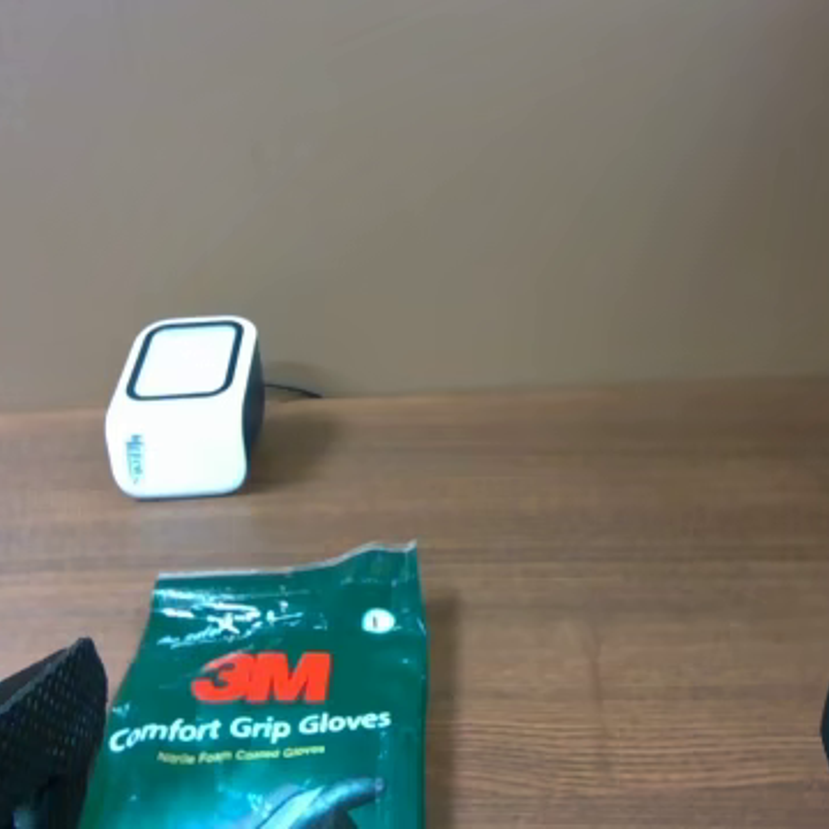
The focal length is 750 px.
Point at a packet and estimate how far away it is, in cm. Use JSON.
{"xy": [265, 733], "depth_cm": 29.4}
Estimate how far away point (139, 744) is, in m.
0.29
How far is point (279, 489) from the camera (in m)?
0.50
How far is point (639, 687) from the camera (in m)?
0.33
